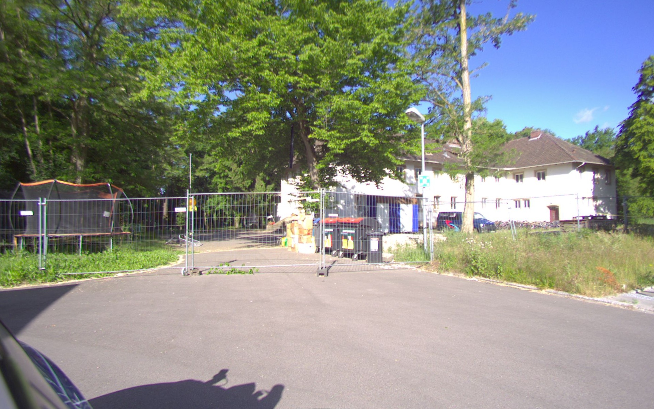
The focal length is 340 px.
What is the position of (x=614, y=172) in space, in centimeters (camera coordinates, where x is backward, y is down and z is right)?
(-4247, -367, 3664)

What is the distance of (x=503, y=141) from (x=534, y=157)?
31.3 m

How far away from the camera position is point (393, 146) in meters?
16.0

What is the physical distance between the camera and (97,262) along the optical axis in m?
9.66

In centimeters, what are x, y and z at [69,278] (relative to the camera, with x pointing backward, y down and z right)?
(-832, 179, -617)

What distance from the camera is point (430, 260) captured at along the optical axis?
10.2m

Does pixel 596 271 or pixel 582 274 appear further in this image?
pixel 596 271

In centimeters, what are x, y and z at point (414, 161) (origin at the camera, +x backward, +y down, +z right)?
(-3634, -441, 988)

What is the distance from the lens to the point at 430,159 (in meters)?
38.9

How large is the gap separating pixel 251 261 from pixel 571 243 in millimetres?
9785

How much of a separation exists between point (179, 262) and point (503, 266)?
10301 mm

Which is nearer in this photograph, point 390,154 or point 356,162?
point 390,154

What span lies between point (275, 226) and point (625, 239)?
32554mm

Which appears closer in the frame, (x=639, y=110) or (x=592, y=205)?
(x=639, y=110)

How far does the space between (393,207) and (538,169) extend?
2931cm

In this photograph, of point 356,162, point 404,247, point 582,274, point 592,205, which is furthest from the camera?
point 592,205

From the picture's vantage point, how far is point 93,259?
1057cm

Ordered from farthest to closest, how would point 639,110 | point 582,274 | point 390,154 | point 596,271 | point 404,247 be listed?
point 639,110 → point 390,154 → point 404,247 → point 596,271 → point 582,274

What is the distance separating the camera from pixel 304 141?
53.2 ft

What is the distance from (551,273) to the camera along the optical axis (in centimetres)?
699

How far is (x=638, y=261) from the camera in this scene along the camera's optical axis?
308 inches

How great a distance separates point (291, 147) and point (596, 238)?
13209 mm

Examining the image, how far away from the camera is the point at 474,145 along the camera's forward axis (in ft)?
60.5
